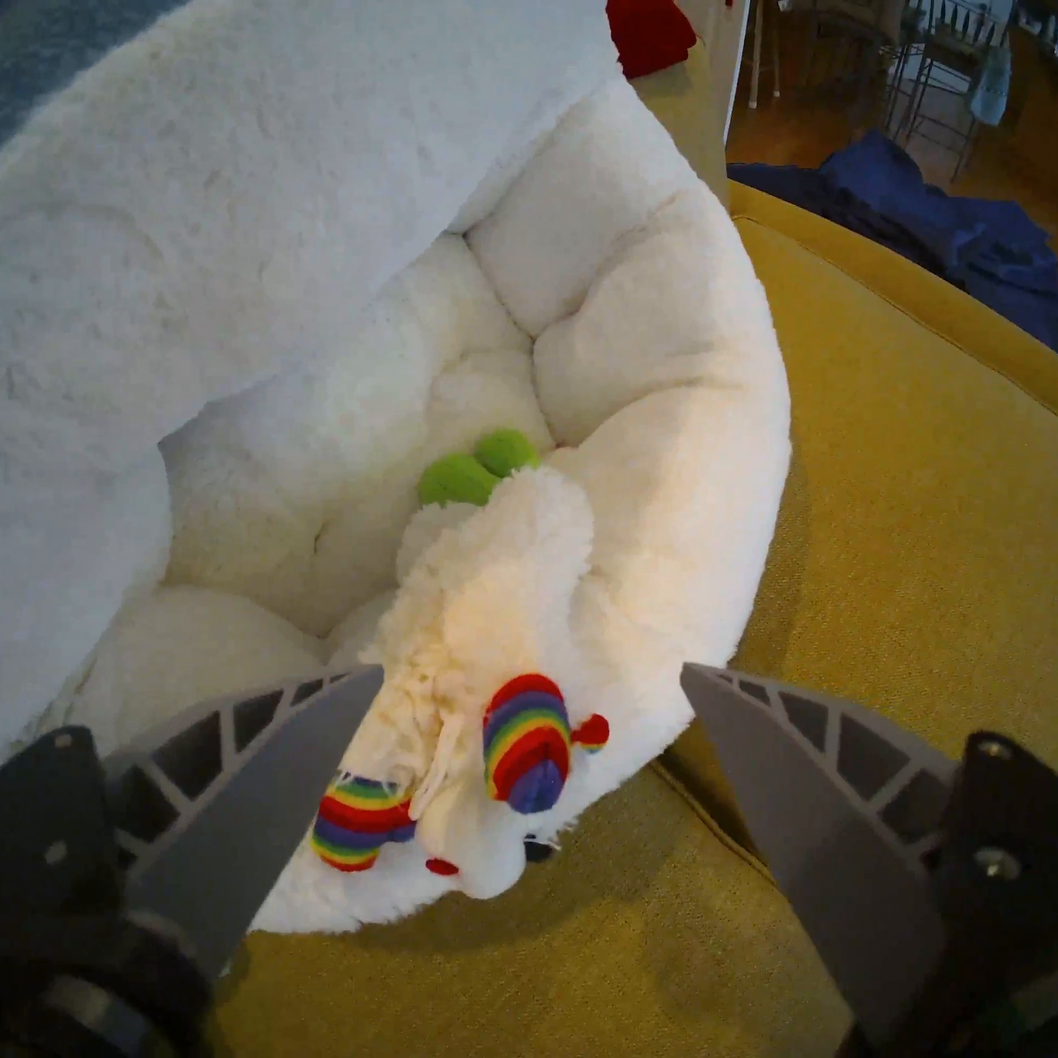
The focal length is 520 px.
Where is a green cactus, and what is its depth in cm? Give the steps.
Pixel: (477, 472)
Edges: (420, 502), (533, 445)
Size in the image = √((533 - 420)² + (502 - 445)²) = 127 px
True size ≈ 7.2 cm
Distance = focal length · true size / size in the image = 520 · 7.2 / 127 = 29.5 cm
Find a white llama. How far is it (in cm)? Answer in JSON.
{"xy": [498, 613], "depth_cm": 16.2}
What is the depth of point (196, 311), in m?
0.115
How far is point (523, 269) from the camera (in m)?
0.360
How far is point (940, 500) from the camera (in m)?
0.383
